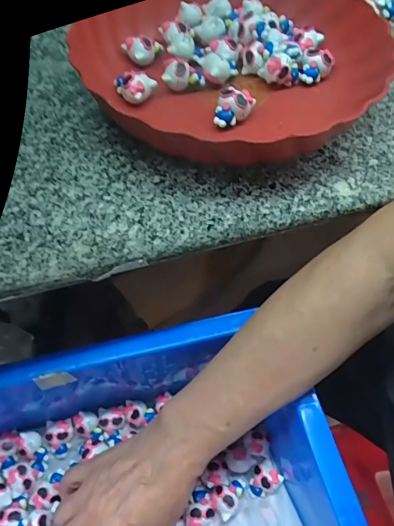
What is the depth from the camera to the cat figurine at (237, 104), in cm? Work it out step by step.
Opposite edges: (215, 107), (254, 107)
Physical span across the view ≈ 3.0 cm
Span in pixels = 254 - 215 = 39 px
Focal length ≈ 410 px
Distance = focal length * physical span / span in pixels = 410 * 3.0 / 39 = 31.5 cm
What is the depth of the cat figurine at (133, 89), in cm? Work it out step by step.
Opposite edges: (117, 76), (149, 98)
Physical span across the view ≈ 3.0 cm
Span in pixels = sqrt((149 - 117)^2 + (98 - 76)^2) = 39 px
Distance = focal length * physical span / span in pixels = 410 * 3.0 / 39 = 31.5 cm
